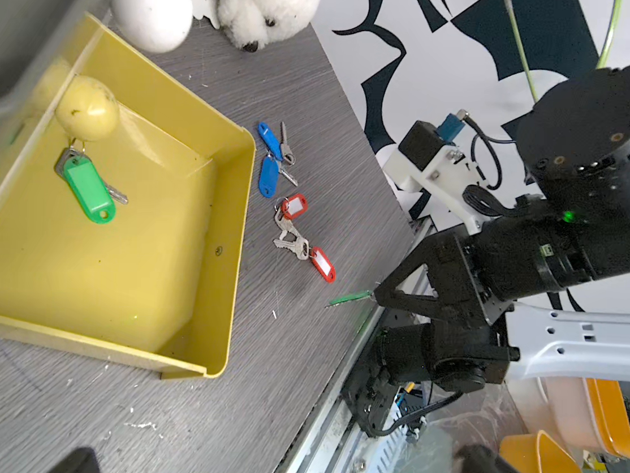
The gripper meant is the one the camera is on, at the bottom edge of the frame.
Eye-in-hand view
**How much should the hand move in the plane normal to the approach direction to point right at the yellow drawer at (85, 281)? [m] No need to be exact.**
Go 0.13 meters left and 0.05 meters down.

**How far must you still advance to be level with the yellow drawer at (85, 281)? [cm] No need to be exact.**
17 centimeters.

